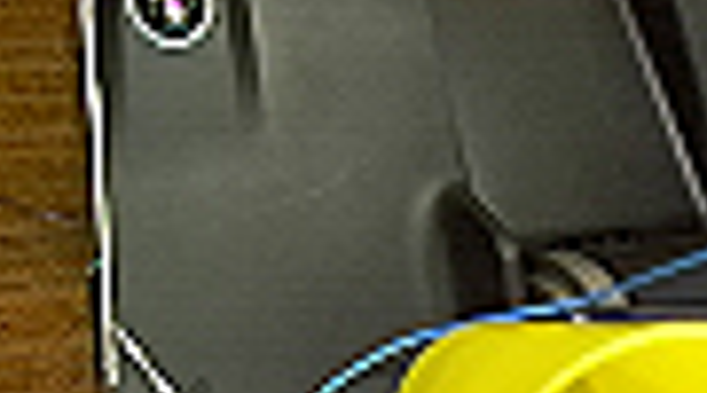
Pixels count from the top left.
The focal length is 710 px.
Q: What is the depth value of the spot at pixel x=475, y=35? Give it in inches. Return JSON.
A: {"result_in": 21.1}
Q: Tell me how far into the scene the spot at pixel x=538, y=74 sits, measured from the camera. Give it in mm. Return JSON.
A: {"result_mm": 538}
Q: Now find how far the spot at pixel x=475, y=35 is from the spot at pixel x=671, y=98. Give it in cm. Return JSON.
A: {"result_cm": 15.3}
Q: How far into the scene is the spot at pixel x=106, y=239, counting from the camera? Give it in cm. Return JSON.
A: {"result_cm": 40.4}
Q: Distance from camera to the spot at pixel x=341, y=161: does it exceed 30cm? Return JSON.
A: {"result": true}
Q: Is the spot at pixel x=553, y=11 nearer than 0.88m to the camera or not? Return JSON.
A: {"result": true}
